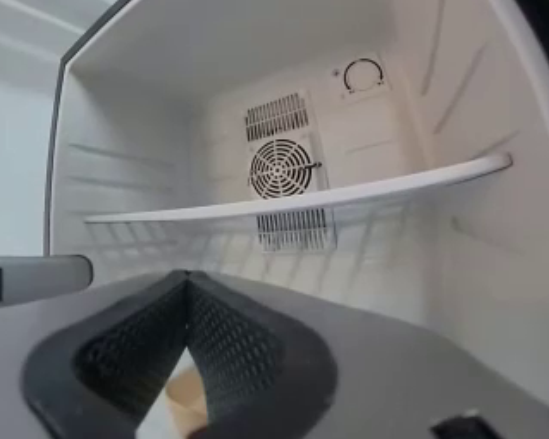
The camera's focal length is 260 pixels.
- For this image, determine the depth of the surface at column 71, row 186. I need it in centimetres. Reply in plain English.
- I'd estimate 23.5 centimeters.
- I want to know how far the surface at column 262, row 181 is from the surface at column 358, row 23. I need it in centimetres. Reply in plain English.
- Somewhere around 22.5 centimeters.
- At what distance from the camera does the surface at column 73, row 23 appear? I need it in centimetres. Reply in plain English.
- That's 59.3 centimeters.
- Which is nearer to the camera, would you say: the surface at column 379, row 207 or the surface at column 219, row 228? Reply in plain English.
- That would be the surface at column 379, row 207.
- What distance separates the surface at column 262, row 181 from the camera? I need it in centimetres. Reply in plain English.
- 34.5 centimeters from the camera.
